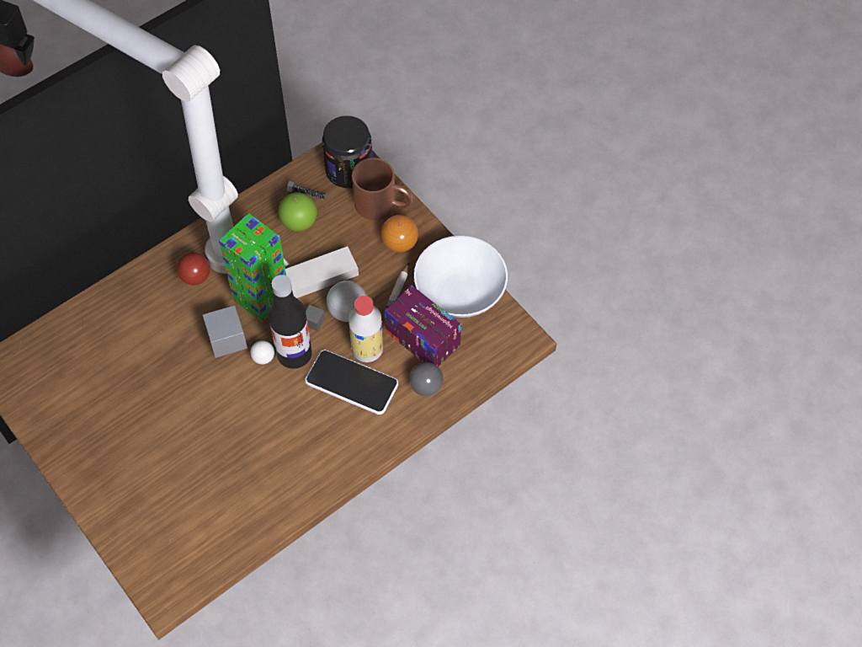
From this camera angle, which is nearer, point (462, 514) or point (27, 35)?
point (27, 35)

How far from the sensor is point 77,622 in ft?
9.18

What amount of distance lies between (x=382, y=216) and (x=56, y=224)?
65.8 centimetres

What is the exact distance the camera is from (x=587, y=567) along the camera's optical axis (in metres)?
2.86

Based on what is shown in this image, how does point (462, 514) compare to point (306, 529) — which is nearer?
point (306, 529)

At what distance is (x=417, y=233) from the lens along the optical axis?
232.0 centimetres

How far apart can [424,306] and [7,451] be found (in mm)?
1273

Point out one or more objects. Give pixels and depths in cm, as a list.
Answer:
- ball (426, 379): 216.0 cm

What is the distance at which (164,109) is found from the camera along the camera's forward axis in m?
2.51

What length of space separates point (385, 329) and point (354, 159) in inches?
12.36

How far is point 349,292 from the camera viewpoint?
7.289 feet

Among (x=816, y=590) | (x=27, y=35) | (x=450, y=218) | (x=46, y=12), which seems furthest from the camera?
(x=46, y=12)

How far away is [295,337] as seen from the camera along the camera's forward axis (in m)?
2.14

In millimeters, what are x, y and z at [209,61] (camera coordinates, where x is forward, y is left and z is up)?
(1867, 313, 369)

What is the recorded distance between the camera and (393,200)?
2364 mm

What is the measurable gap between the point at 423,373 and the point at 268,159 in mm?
889

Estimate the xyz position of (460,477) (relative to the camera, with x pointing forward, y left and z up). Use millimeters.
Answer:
(2963, -65, -344)

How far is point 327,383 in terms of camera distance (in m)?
2.21
